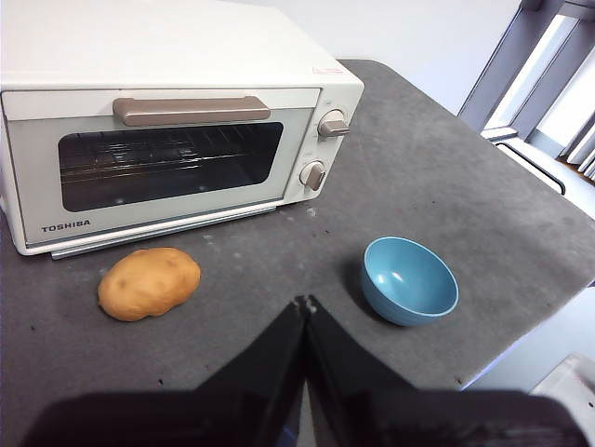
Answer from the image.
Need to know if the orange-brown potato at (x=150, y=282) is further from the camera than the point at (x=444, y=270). Nope
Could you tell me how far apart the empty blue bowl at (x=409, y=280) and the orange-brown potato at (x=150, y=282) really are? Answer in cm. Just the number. 32.2
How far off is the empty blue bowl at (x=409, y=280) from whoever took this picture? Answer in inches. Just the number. 21.7
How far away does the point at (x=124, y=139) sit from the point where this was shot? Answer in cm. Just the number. 37.6
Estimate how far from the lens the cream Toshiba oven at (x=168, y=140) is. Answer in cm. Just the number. 40.2
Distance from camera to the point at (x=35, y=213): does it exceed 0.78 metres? Nope
